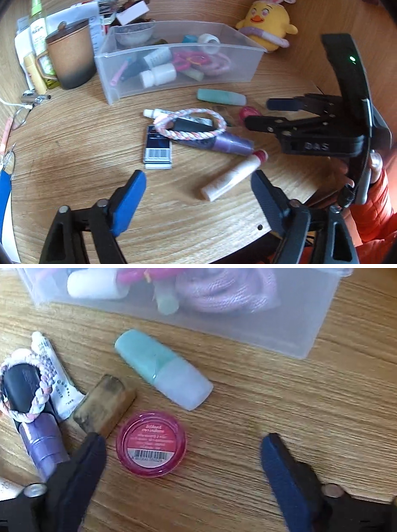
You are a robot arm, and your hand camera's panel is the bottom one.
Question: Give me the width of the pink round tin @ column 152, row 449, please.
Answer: 1.4 in

